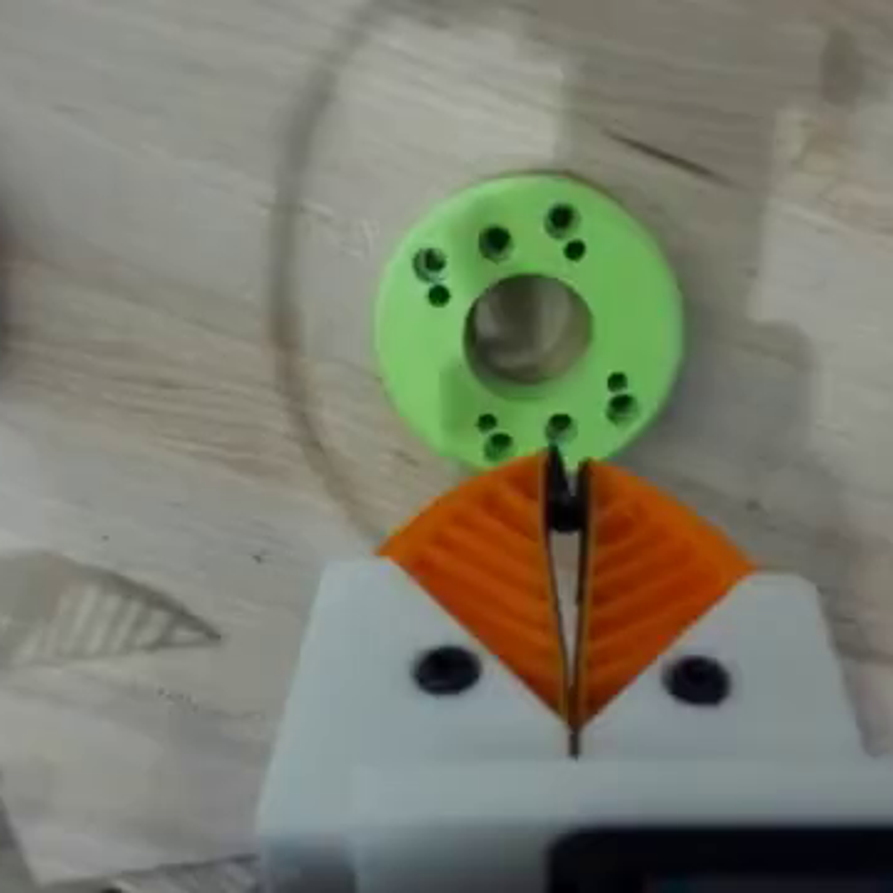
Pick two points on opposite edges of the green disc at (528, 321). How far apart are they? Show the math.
Actual size ~ 8.6 cm
Edge pixels: (375, 321), (680, 321)
Size in pixels = 680 - 375 = 305 px
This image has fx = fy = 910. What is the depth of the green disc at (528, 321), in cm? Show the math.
Distance = focal length * actual size / size in pixels = 910 * 8.6 / 305 = 25.7 cm
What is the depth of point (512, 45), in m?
0.248
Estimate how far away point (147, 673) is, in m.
0.319
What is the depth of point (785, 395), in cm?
28.6
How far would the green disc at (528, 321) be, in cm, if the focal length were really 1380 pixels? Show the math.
Distance = focal length * actual size / size in pixels = 1380 * 8.6 / 305 = 38.9 cm
